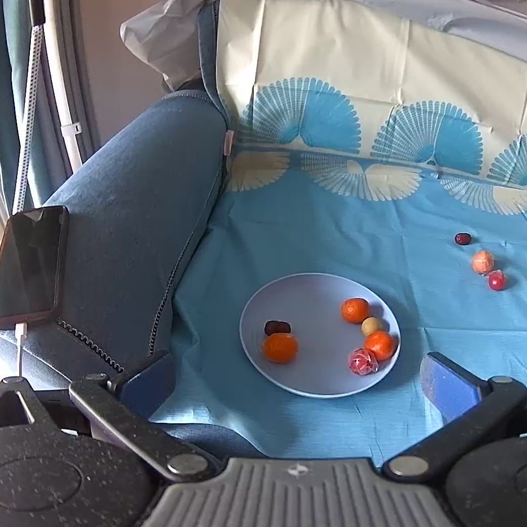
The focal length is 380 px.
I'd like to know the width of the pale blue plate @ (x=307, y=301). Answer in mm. 194
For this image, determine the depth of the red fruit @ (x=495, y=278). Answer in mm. 546
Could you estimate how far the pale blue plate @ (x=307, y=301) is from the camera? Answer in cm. 50.3
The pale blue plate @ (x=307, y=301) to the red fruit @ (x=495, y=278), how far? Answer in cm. 30.7
